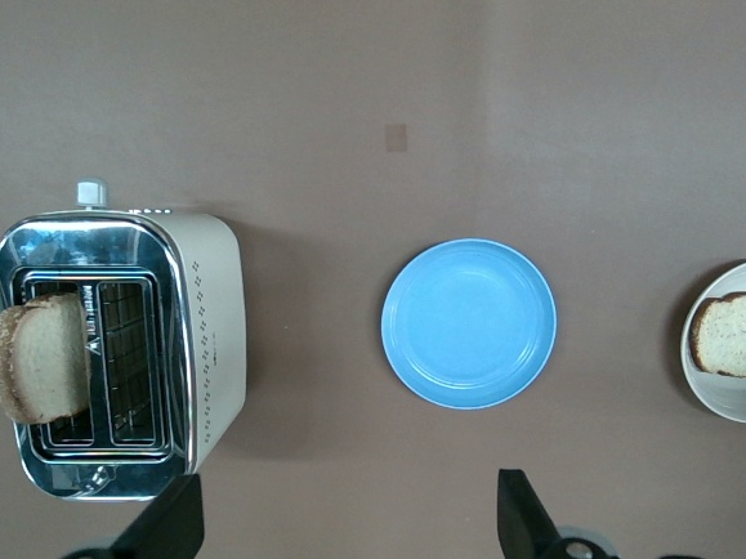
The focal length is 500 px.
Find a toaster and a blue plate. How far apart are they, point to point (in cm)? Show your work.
Toaster: at (153, 274), depth ≈ 39.5 cm
Blue plate: at (468, 314), depth ≈ 58.0 cm
Difference in the image plane ≈ 28.3 cm
Depth difference = 58.0 - 39.5 = 18.5 cm
Straight-line distance = √(difference in the image plane² + depth difference²) = √(28.3² + 18.5²) = 33.8 cm
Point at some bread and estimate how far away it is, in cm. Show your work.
Pixel: (39, 356)
Edges: (33, 300), (45, 422)
Size in the image = √((45 - 33)² + (422 - 300)²) = 123 px
Physical size ≈ 9.6 cm
Distance = focal length · physical size / size in the image = 500 · 9.6 / 123 = 39.0 cm
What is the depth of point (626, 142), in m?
0.557
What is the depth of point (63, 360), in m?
0.403
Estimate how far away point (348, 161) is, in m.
0.558
